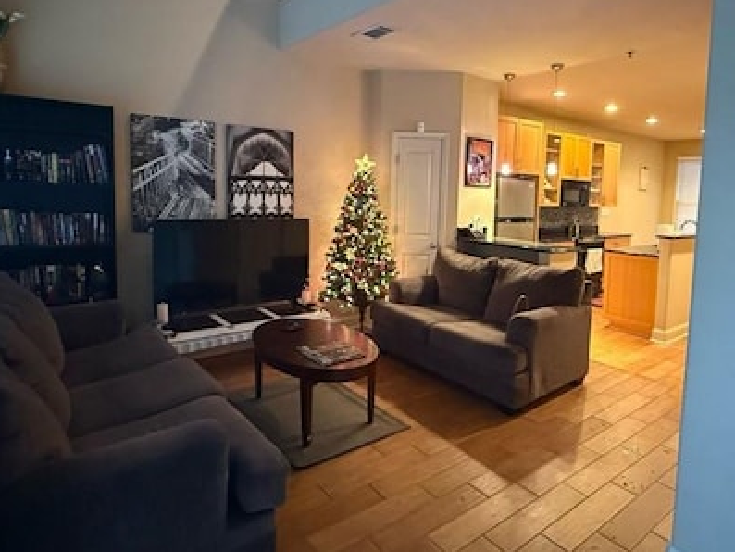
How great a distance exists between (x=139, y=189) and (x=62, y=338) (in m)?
1.35

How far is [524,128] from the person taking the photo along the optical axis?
5773 millimetres

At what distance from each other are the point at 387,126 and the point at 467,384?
2.69 metres

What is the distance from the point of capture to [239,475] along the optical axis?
1772mm

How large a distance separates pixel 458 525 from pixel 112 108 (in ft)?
11.7

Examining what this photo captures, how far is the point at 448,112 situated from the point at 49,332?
3621mm

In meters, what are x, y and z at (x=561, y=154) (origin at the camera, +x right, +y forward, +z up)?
(2.78, 6.35, 1.73)

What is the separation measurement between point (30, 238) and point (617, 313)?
509 cm

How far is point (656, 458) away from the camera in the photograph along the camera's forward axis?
254 cm

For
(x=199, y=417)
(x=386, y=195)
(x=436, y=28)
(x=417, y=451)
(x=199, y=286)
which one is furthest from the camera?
(x=386, y=195)

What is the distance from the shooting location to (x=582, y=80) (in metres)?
4.56

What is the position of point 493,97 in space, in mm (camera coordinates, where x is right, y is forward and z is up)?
(1361, 4825, 1917)

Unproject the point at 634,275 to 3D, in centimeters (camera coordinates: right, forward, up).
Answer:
(276, 462, 2)

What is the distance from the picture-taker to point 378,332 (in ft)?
13.7

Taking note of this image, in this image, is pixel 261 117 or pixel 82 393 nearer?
pixel 82 393

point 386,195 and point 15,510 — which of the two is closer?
point 15,510

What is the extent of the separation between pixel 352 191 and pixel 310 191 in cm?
48

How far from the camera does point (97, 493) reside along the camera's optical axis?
1.50m

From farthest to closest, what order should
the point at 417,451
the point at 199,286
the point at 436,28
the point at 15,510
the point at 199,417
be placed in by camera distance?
the point at 199,286, the point at 436,28, the point at 417,451, the point at 199,417, the point at 15,510

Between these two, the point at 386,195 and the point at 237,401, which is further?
the point at 386,195

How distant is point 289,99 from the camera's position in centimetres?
447

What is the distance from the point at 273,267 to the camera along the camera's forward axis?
432 cm

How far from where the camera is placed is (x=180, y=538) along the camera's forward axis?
165 cm
